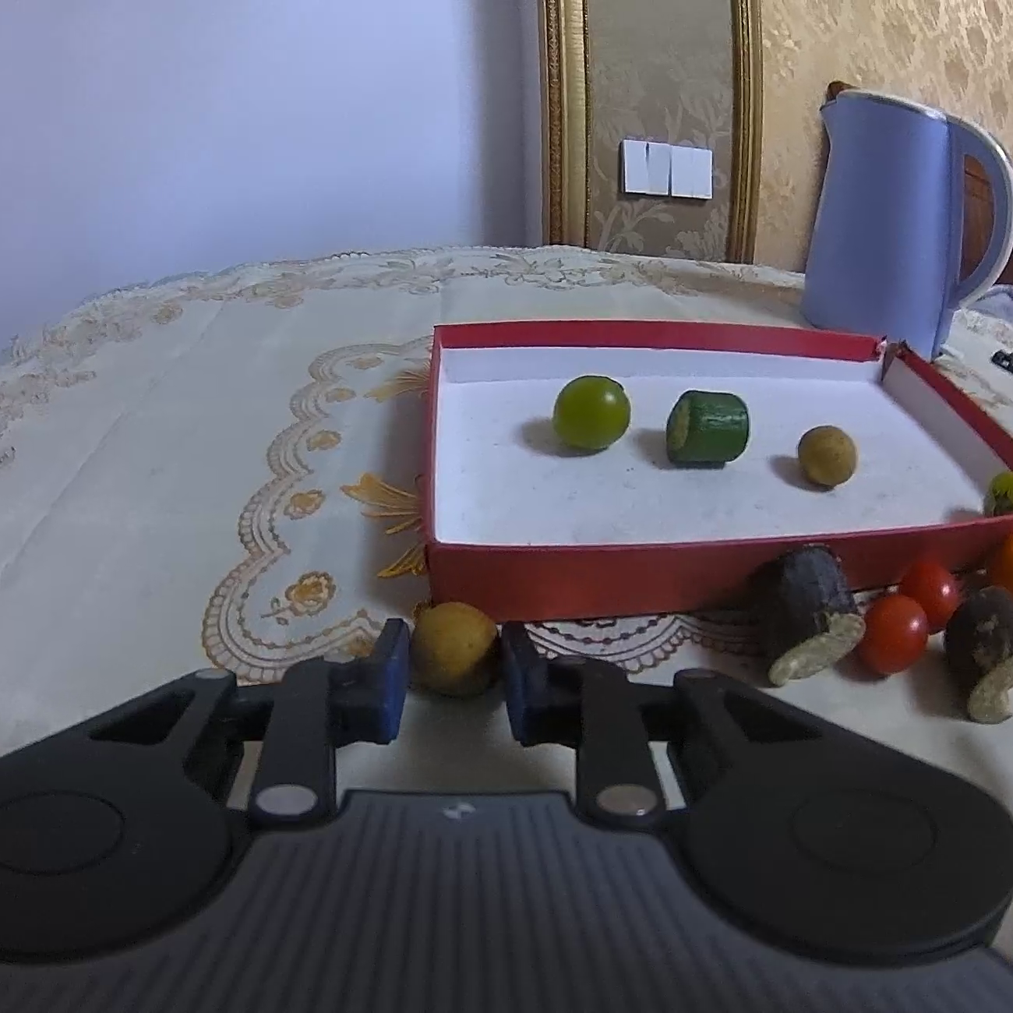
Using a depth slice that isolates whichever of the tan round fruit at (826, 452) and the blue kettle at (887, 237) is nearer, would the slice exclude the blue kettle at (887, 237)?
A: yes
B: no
A

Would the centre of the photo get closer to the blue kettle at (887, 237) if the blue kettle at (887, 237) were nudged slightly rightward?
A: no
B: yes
A

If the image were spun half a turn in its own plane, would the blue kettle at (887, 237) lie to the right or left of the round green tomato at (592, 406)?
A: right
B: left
B

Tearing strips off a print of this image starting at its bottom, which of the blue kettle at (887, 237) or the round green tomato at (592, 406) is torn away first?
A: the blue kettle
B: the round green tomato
B

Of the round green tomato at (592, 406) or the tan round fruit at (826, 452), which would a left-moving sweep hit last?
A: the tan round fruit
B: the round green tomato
B

